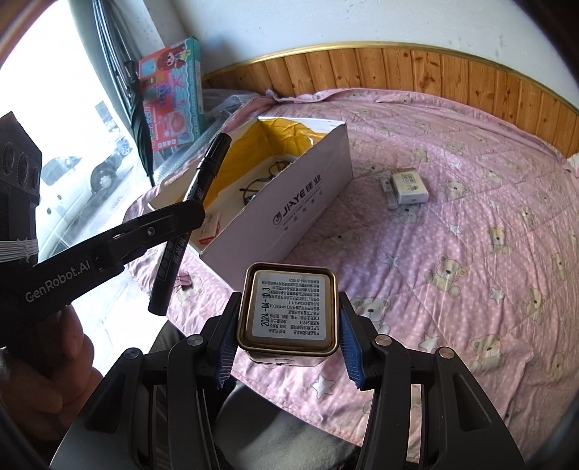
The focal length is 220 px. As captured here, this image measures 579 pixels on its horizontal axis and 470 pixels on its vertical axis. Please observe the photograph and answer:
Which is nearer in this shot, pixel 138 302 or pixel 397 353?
pixel 397 353

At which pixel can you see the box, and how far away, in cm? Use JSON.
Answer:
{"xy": [290, 210], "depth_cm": 30.4}

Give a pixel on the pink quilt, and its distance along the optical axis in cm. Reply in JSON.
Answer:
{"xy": [470, 253], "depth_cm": 24.9}

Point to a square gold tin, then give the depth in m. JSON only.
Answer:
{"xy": [290, 315], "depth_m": 0.098}

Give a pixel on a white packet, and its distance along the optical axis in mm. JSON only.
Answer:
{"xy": [409, 186], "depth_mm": 328}

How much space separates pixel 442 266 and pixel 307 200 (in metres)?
0.220

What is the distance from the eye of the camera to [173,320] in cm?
32.8

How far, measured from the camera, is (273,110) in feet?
2.429

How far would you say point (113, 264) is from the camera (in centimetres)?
7.1

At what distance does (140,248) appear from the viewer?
0.093 m

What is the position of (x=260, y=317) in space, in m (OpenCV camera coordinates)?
(-0.012, 0.035, 0.097)

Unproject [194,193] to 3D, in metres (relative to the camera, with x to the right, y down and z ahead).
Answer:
(-0.059, -0.029, 0.133)

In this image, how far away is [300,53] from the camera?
1.918 feet

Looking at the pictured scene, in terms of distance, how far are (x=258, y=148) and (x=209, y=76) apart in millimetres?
752

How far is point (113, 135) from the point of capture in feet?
10.228

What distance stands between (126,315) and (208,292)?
1829 mm

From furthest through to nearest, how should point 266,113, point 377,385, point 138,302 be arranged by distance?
point 138,302
point 266,113
point 377,385

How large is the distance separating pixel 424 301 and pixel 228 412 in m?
0.418

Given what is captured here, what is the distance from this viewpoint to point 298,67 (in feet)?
2.098

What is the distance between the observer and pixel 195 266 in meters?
0.384

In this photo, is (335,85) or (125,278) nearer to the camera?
(335,85)
